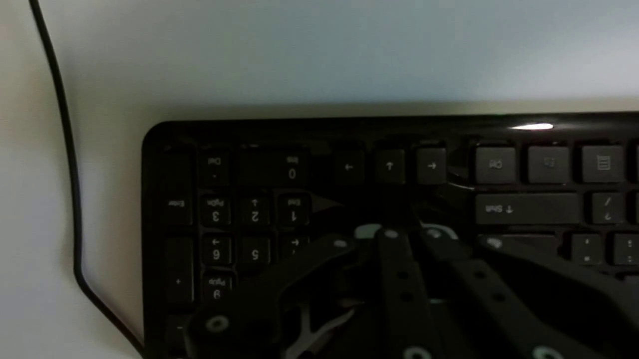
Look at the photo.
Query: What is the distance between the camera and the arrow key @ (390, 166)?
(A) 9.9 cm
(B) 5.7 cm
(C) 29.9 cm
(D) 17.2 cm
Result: D
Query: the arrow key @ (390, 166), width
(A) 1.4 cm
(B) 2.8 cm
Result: A
